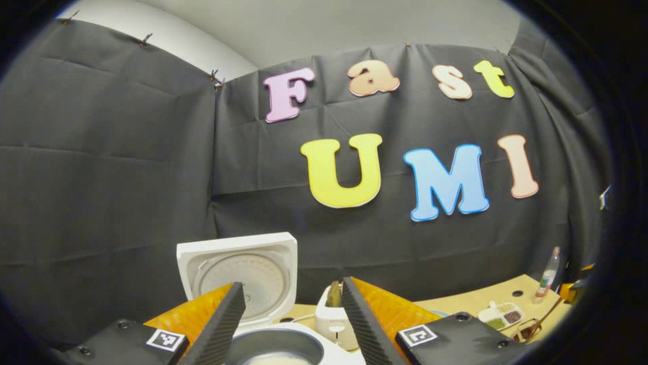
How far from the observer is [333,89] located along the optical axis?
1034mm

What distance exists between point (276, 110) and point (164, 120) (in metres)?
0.602

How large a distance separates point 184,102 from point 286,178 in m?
0.794

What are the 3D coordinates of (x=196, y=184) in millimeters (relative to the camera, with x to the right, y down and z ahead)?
(-648, 10, 963)

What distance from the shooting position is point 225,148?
1.116 m

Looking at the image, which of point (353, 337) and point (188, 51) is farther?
point (188, 51)

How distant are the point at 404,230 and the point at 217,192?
0.944 m

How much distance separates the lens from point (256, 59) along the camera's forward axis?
2561 mm

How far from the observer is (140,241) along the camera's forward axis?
593 mm

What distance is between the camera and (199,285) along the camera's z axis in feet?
1.066

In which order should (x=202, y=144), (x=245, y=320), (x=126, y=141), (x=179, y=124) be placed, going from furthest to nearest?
1. (x=202, y=144)
2. (x=179, y=124)
3. (x=126, y=141)
4. (x=245, y=320)

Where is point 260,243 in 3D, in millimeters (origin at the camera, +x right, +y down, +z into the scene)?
(-121, 136, 391)

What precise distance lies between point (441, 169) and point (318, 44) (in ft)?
8.454

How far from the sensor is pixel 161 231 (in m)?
0.705

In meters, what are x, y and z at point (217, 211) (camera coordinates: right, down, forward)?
(-0.564, 0.177, 1.027)

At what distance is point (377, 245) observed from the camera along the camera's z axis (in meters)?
0.831

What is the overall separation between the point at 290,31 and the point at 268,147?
7.221 ft

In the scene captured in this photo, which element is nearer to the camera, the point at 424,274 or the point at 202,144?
the point at 424,274

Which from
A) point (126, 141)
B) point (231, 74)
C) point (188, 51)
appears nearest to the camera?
point (126, 141)

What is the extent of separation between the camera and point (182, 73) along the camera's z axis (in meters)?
0.949

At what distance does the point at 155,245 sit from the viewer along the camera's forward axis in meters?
0.658

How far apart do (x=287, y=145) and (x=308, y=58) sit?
68.0 centimetres

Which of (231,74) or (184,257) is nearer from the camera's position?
(184,257)
